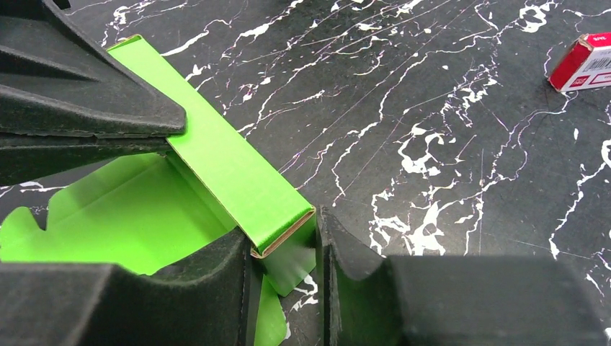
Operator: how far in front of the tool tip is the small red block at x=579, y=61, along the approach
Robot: ~4.4 in
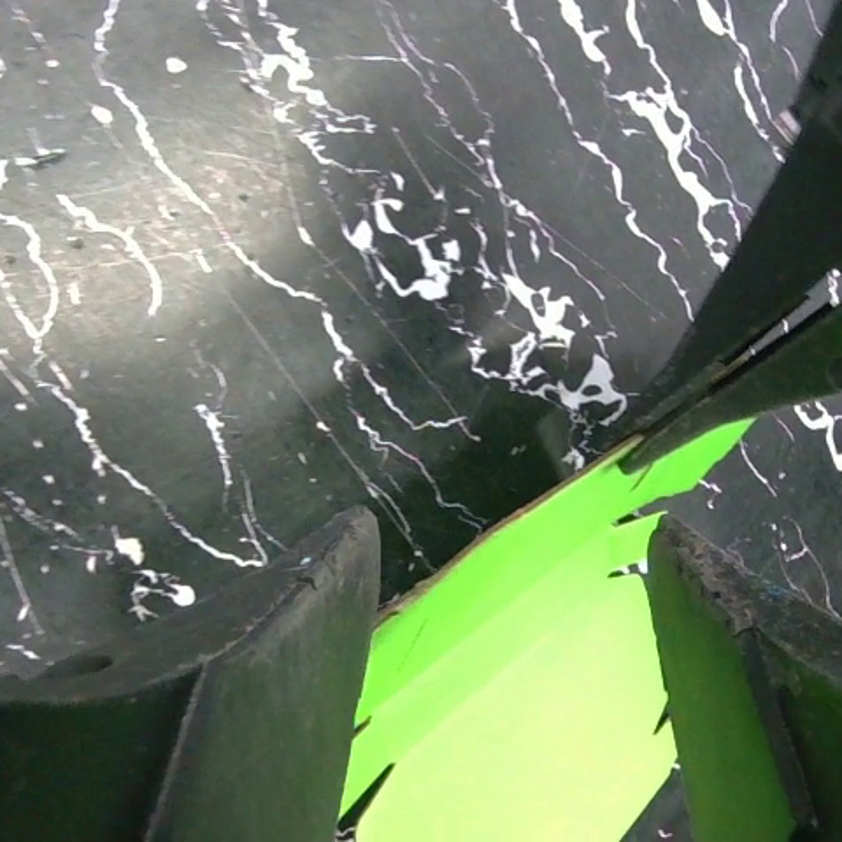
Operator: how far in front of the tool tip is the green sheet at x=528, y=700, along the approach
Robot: ~1.0 in
